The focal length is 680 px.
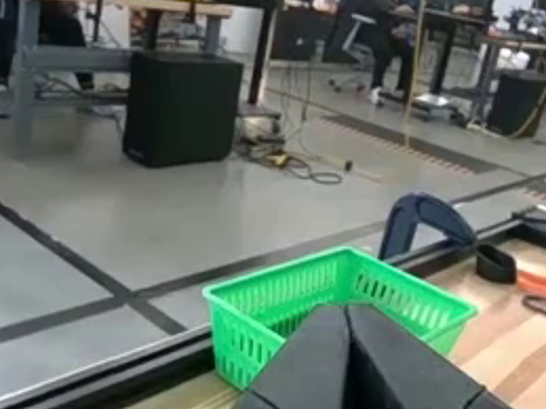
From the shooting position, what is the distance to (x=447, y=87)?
5.604 metres

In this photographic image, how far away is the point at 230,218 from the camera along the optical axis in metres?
3.201

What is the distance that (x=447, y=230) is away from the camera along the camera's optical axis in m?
0.696

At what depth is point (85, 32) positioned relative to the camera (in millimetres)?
4369

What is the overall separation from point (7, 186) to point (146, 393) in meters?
2.934

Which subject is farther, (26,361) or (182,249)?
(182,249)

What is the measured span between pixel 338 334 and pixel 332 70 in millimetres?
5730

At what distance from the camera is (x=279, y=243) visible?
9.765 ft

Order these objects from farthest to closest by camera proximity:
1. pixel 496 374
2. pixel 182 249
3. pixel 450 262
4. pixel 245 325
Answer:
pixel 182 249
pixel 450 262
pixel 496 374
pixel 245 325

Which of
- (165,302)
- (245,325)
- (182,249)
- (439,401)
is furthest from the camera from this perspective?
(182,249)

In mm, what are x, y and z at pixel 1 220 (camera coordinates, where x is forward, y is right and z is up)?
(2740, -1083, -64)

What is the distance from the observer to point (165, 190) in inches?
133.88

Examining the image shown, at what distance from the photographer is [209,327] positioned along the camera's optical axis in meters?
0.437

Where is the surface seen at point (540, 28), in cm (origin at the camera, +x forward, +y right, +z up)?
(505.6, 199.4, 130.9)

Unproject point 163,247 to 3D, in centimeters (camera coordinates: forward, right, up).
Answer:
(276.7, -44.1, -17.6)

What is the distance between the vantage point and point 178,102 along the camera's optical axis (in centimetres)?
366.3

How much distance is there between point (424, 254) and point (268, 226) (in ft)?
8.252

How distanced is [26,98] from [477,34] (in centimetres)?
343.8

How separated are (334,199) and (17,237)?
5.560 ft

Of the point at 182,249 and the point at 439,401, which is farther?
the point at 182,249

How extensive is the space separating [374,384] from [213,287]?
1.095 ft

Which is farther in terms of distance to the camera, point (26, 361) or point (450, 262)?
point (26, 361)

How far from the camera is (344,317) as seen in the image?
9.8 centimetres
